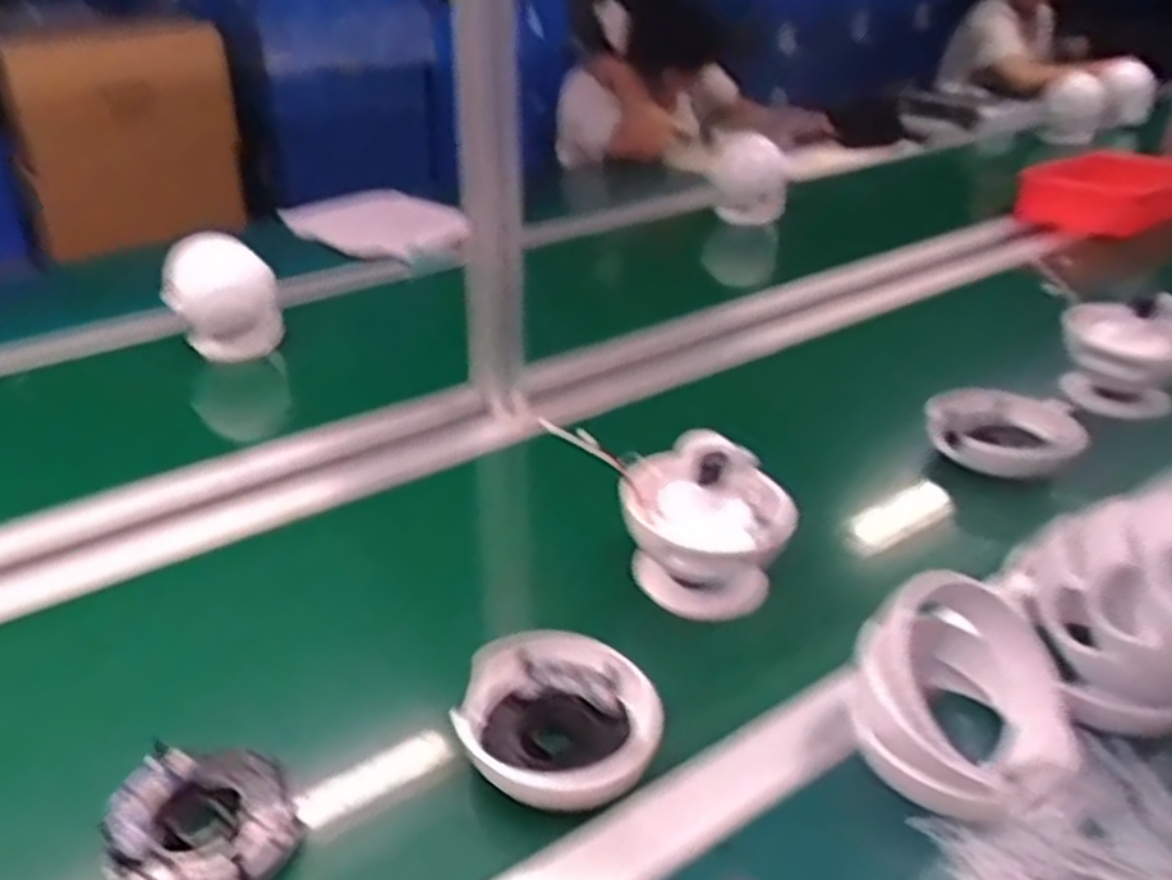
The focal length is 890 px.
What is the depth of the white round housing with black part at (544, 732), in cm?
54.8
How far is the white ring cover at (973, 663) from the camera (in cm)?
52.3
